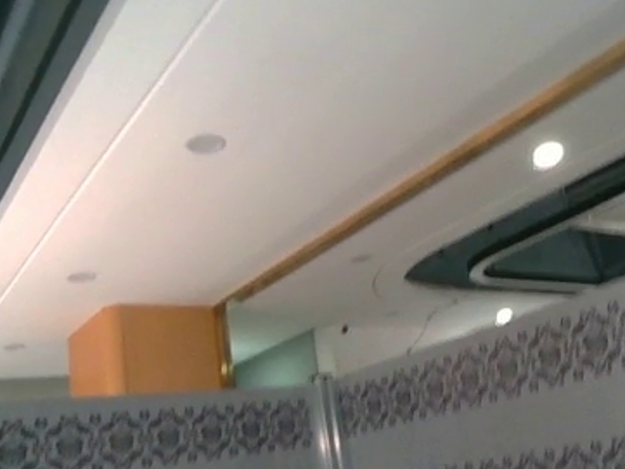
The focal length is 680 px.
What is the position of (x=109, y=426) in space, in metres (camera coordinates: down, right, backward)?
(0.232, -0.241, -0.833)

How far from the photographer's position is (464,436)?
80.6 centimetres

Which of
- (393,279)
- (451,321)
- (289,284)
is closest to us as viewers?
(289,284)

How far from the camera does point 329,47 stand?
2.069 metres

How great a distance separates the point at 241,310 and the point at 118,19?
2722mm

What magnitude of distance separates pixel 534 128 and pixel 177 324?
2.404 metres

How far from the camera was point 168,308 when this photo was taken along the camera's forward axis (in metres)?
4.145

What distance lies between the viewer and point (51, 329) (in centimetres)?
420.4

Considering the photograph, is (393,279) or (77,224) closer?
(77,224)

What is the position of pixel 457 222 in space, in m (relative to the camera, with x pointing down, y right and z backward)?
(-0.064, 0.783, -3.609)

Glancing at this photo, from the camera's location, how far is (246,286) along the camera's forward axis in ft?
13.217

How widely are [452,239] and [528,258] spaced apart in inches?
43.88

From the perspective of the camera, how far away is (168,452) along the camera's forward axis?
0.862 metres

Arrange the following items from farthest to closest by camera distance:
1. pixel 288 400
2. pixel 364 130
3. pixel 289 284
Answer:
1. pixel 289 284
2. pixel 364 130
3. pixel 288 400

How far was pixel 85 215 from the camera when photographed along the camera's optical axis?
2.873 meters

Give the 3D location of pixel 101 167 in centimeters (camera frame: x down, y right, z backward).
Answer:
(-23.5, -73.8, -251.6)

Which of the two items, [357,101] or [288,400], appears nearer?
[288,400]

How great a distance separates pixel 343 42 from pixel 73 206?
1.335m

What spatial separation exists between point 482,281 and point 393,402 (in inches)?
150.81

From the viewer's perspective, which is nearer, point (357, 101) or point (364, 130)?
point (357, 101)

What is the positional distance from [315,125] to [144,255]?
4.241ft

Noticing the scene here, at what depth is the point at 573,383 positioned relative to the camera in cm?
69.5

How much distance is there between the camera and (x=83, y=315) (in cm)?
407.4
